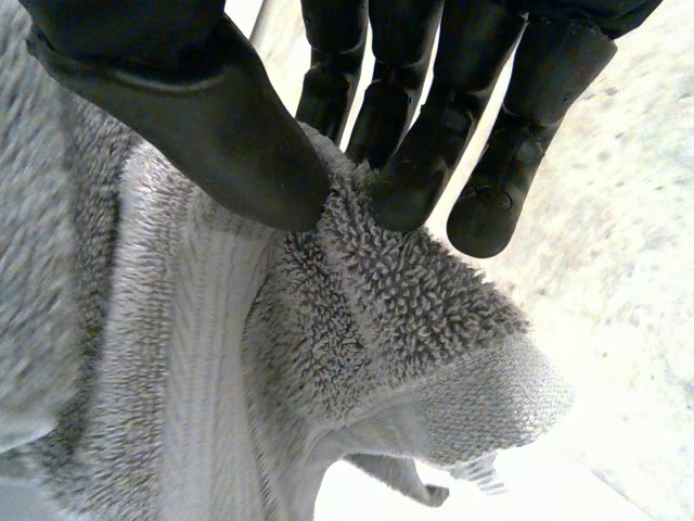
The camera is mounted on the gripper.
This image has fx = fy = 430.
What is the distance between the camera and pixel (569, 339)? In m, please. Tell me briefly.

The distance from the camera to pixel (569, 339) is 0.554 m.

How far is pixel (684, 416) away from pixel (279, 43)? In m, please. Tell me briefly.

The Euclidean distance from pixel (684, 416) to pixel (279, 43) measures 0.855 m.

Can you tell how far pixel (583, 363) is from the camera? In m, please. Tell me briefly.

Along the camera's viewing axis, pixel (583, 363) is 0.544 m out.

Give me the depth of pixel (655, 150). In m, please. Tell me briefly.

The range from the camera to pixel (655, 150) is 0.500 m.

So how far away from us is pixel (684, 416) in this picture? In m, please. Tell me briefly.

From the lens, pixel (684, 416) is about 0.489 m away.

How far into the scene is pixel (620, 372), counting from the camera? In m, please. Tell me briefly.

Measured from the camera, pixel (620, 372) is 0.523 m away.

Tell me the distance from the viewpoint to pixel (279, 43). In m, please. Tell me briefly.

Relative to the camera, pixel (279, 43) sits at a depth of 0.820 m.

